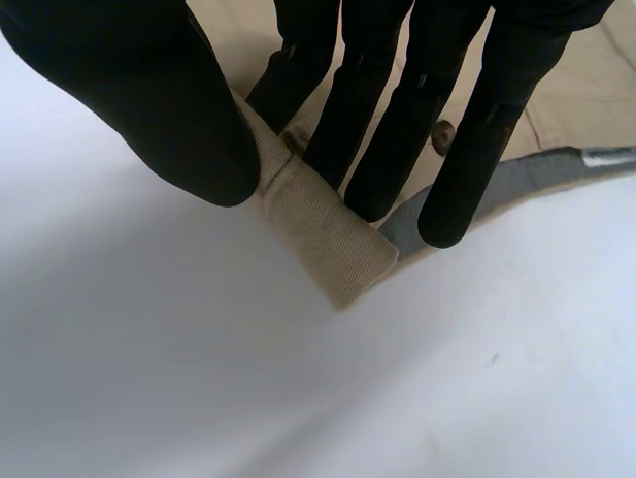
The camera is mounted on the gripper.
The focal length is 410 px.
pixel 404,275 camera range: 19.9 centimetres
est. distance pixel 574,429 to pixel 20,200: 28.0 centimetres
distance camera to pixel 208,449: 15.6 centimetres
